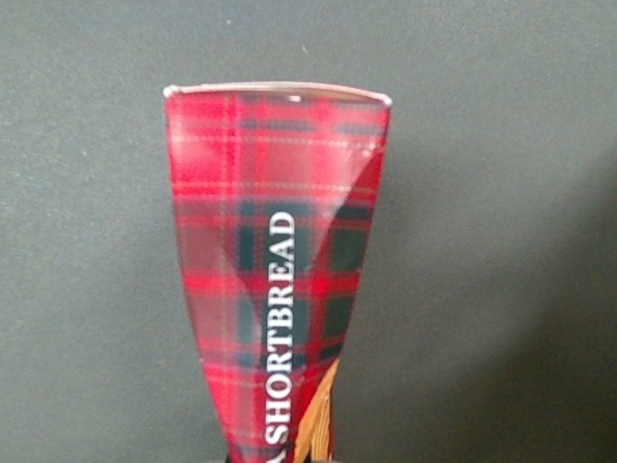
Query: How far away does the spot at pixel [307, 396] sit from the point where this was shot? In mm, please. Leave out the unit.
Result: 98
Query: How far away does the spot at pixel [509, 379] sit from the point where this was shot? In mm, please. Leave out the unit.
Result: 209
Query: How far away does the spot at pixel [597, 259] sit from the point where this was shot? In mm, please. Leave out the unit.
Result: 210
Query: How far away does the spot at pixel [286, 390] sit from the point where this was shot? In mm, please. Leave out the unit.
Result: 95
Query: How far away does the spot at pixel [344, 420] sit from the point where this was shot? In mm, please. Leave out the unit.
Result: 205
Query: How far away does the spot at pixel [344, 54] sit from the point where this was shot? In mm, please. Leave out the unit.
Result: 199
